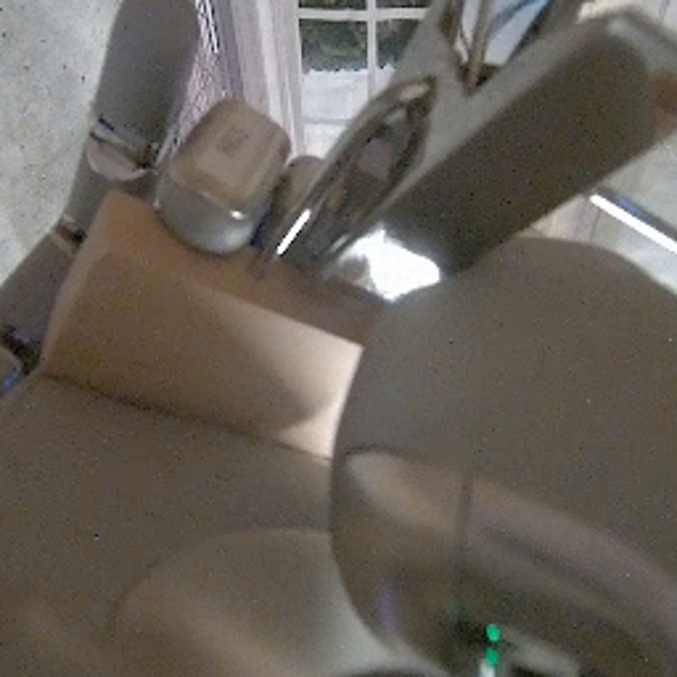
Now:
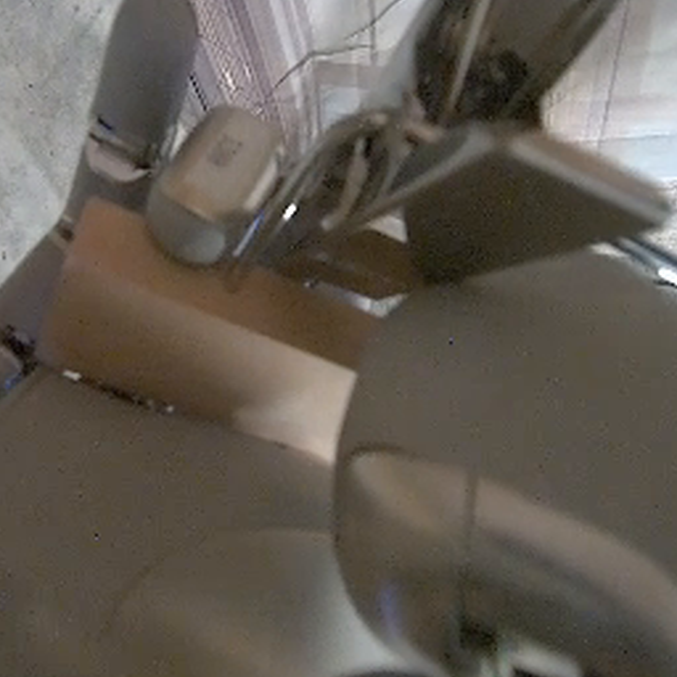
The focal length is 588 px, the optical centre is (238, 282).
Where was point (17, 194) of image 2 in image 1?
out of view
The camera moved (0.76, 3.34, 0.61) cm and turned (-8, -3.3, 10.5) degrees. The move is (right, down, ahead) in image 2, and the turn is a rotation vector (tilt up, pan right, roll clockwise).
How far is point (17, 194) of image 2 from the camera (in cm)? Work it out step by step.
In image 1: out of view, so can't triangulate
Depth by eye: about 71.0 cm
